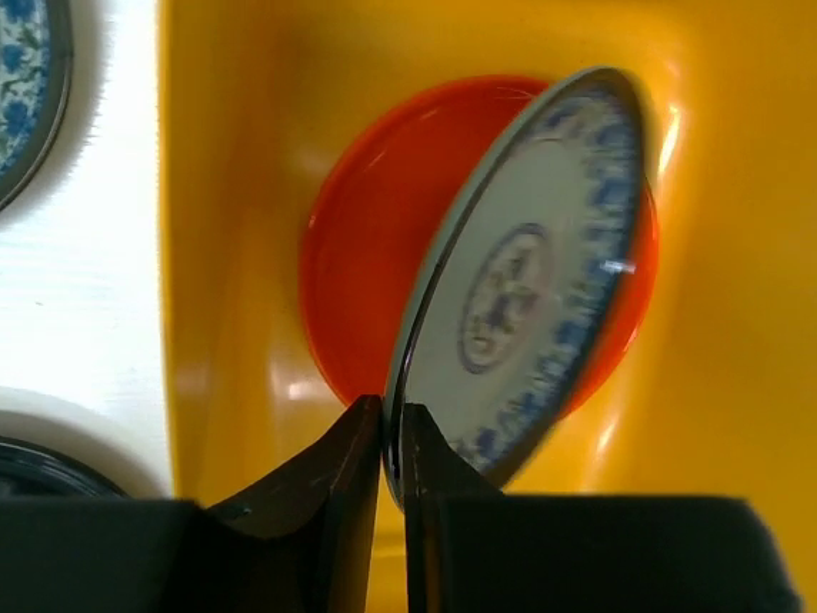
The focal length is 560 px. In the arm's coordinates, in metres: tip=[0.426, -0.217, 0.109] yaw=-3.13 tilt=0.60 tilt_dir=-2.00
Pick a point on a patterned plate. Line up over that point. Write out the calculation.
Patterned plate: at (13, 43)
Going straight down, the gripper lands at: (343, 328)
Offset right in the image ≈ -0.096 m
Offset up in the image ≈ 0.095 m
Image right, in the arm's axes = (cos(yaw), sin(yaw)) = (cos(-3.13), sin(-3.13)) = (-1.000, -0.012)
Image up, in the arm's axes = (-sin(yaw), cos(yaw)) = (0.012, -1.000)
Move = offset right · image right + offset up · image up = -0.096 · (-1.000, -0.012) + 0.095 · (0.012, -1.000) = (0.097, -0.094) m
Target = tip + move = (0.426, -0.217) + (0.097, -0.094) = (0.523, -0.311) m
Distance to move = √(0.097² + (-0.094)²) = 0.135 m
Lined up already (within 0.02 m)? 0.135 ≥ 0.02, so no
